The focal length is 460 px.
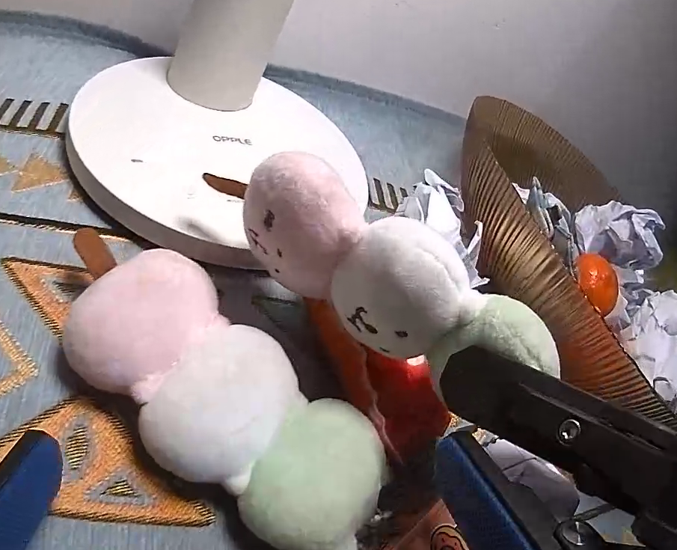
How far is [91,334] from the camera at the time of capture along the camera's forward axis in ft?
0.376

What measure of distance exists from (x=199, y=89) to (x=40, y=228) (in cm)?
11.2

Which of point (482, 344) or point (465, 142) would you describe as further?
point (465, 142)

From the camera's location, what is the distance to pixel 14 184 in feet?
0.513

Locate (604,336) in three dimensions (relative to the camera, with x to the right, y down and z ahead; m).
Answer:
(0.116, 0.024, 0.172)

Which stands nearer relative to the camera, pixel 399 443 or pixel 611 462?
pixel 611 462

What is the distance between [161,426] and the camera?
0.367ft

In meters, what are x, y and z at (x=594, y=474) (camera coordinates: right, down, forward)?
(0.059, 0.042, 0.084)

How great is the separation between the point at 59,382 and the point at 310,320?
0.334ft

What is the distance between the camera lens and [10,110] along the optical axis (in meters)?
0.179

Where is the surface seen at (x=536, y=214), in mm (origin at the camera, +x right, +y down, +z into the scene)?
(110, -33, 234)

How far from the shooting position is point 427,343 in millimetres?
124

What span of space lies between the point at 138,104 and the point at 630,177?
49.9 cm

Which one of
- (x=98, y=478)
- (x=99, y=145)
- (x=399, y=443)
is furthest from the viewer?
(x=99, y=145)

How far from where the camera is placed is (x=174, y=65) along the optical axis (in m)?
0.217

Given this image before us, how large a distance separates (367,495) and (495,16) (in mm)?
324

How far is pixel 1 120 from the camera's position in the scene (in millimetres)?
172

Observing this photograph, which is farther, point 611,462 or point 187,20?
point 187,20

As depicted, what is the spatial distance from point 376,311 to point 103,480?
0.094 metres

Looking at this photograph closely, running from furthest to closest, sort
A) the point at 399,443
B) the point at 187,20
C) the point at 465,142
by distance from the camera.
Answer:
1. the point at 465,142
2. the point at 187,20
3. the point at 399,443

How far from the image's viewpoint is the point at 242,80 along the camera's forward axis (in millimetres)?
222

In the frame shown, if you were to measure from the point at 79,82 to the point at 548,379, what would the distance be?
0.263 meters

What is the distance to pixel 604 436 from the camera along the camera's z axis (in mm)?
83
